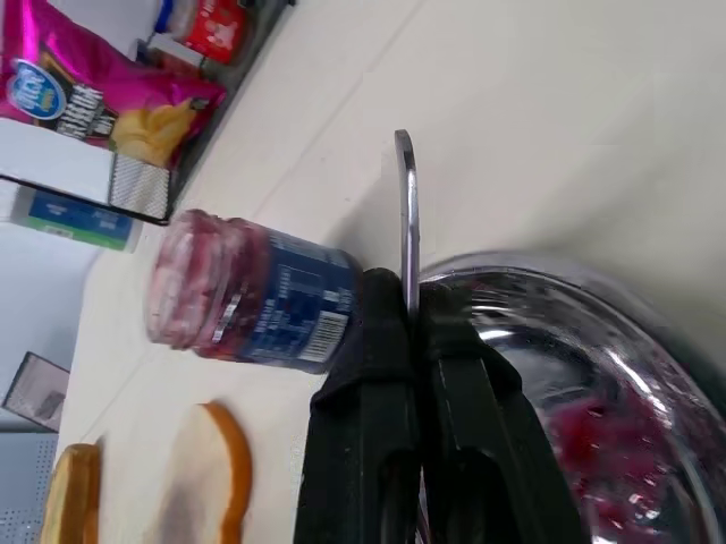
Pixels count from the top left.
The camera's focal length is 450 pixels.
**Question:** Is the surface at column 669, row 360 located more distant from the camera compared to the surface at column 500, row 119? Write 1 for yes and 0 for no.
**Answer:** 0

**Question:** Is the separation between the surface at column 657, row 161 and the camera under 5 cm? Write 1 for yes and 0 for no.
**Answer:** 0

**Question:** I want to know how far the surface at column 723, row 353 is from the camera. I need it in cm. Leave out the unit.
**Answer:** 9.8

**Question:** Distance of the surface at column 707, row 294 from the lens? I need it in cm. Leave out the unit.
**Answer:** 10.2

